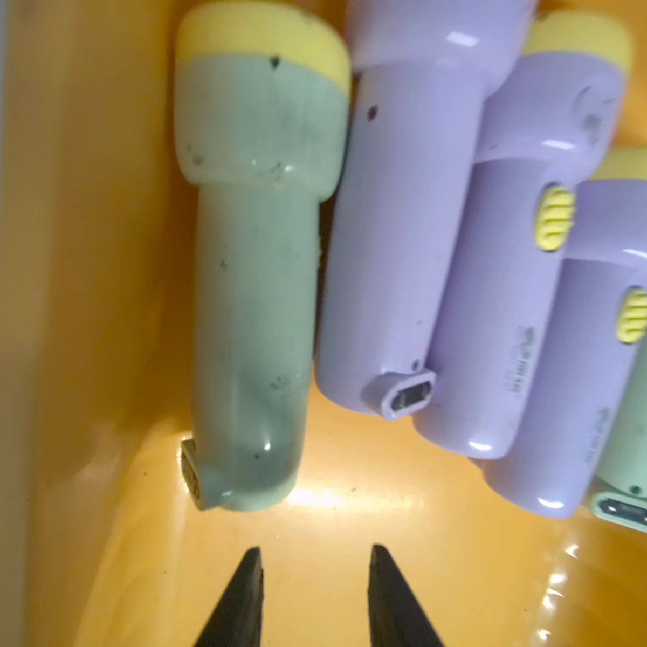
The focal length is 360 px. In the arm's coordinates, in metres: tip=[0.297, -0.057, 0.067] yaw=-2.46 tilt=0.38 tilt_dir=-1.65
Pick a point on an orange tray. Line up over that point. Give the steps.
Orange tray: at (109, 567)
Going straight down, the gripper lands at: (282, 455)
Offset right in the picture ≈ -0.061 m
Offset up in the picture ≈ -0.021 m
Picture right, in the arm's axes = (cos(yaw), sin(yaw)) = (cos(-2.46), sin(-2.46)) = (-0.777, -0.630)
Picture up, in the arm's axes = (-sin(yaw), cos(yaw)) = (0.630, -0.777)
Move = offset right * picture right + offset up * picture up = -0.061 * (-0.777, -0.630) + (-0.021) * (0.630, -0.777) = (0.034, 0.055) m
Target = tip + move = (0.297, -0.057) + (0.034, 0.055) = (0.331, -0.002) m
Length of the move = sqrt(0.034^2 + 0.055^2) = 0.065 m
Lined up to begin with (within 0.02 m)? 0.065 >= 0.02, so no
